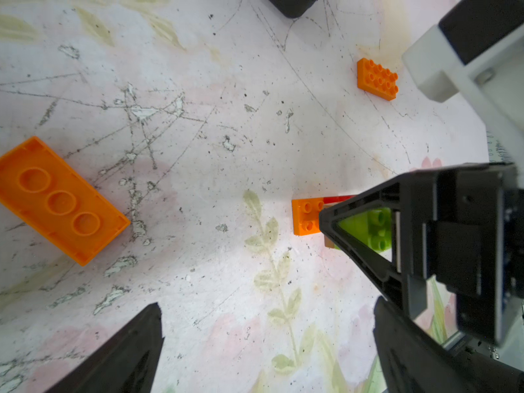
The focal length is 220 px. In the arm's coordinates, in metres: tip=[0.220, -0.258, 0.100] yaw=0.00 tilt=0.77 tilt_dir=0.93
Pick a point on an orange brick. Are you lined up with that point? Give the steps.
Orange brick: at (30, 179)
Going straight down, the gripper lands at: (213, 274)
Gap right in the image ≈ -0.103 m
Gap up in the image ≈ 0.059 m
Image right, in the arm's axes = (cos(yaw), sin(yaw)) = (cos(0.00), sin(0.00)) = (1.000, 0.000)
Image up, in the arm's axes = (-sin(yaw), cos(yaw)) = (0.000, 1.000)
Move = gap right × image right + gap up × image up = -0.103 × (1.000, 0.000) + 0.059 × (0.000, 1.000) = (-0.103, 0.059) m
New position = tip + move = (0.220, -0.258) + (-0.103, 0.059) = (0.117, -0.199) m
Distance to move = √((-0.103)² + 0.059²) = 0.119 m
Lined up (within 0.02 m)? 0.119 ≥ 0.02, so no
